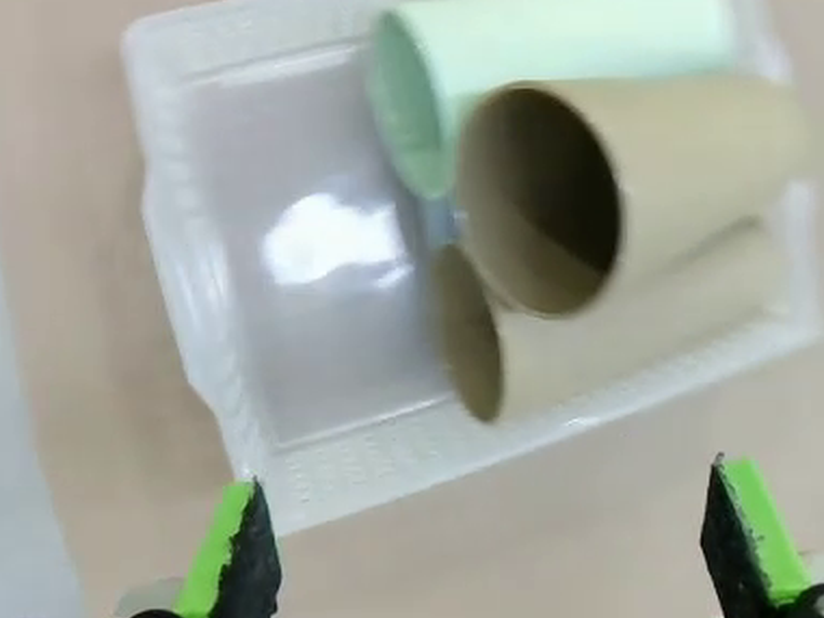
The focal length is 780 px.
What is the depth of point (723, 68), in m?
0.370
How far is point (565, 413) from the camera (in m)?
0.389
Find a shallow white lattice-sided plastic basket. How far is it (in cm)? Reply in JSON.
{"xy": [280, 221], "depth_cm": 37.4}
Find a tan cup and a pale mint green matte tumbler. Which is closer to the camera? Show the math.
Tan cup: at (693, 167), depth ≈ 28.0 cm
Pale mint green matte tumbler: at (626, 22), depth ≈ 34.0 cm
Depths: 28.0 < 34.0
Closer to the camera: tan cup
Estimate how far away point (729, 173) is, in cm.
30.3
